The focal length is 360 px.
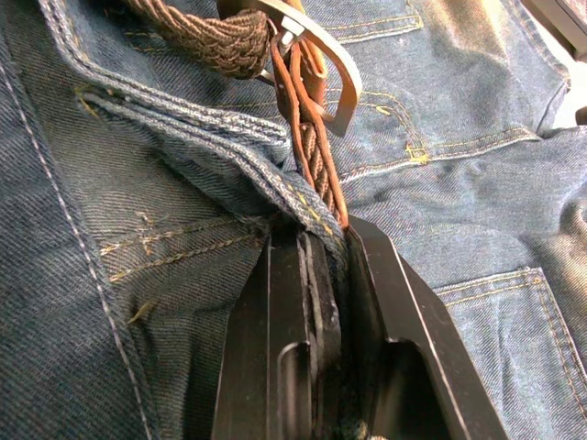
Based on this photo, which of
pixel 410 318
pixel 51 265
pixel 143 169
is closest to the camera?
pixel 410 318

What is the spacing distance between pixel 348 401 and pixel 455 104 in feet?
0.699

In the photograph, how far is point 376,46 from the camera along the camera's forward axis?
0.208 m

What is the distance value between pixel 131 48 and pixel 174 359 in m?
0.096

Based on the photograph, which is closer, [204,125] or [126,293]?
[204,125]

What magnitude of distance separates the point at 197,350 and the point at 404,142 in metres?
0.140

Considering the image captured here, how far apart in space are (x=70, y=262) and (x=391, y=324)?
0.253 ft

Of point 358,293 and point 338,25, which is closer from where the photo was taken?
point 358,293

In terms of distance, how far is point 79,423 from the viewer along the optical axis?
77 millimetres

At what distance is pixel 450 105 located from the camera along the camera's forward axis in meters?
0.224

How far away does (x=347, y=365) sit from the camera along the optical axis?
0.069 meters

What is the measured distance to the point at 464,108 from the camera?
231 millimetres

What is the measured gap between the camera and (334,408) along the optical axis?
6.6cm

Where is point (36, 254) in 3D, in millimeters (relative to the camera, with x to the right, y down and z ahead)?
(-62, 9, 85)

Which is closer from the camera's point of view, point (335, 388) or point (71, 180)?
point (335, 388)

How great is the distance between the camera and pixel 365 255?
7.1 centimetres

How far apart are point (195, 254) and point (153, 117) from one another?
0.047 m

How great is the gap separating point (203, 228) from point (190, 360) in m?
0.037

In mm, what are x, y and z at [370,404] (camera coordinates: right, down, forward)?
(14, 34, 64)

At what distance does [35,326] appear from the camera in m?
0.080

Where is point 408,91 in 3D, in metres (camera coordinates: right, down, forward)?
(0.066, -0.072, 0.206)

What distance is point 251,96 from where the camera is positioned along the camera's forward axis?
136mm

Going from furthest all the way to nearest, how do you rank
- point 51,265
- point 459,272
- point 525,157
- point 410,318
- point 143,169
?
1. point 525,157
2. point 459,272
3. point 143,169
4. point 51,265
5. point 410,318
